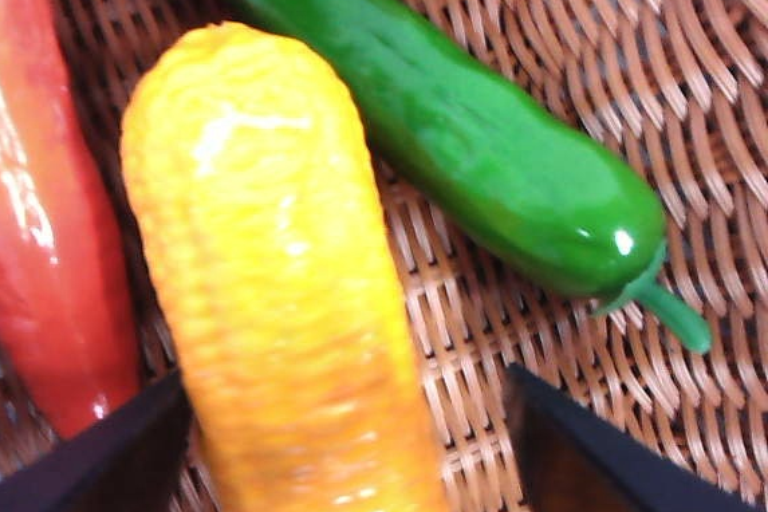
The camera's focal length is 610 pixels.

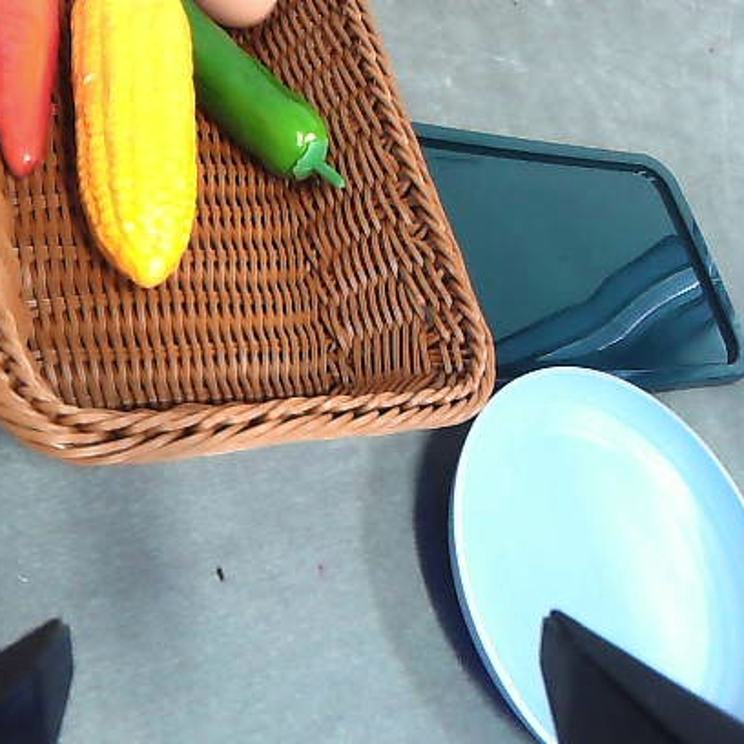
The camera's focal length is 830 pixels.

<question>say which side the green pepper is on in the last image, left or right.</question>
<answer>left</answer>
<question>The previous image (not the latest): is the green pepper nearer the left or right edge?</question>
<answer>right</answer>
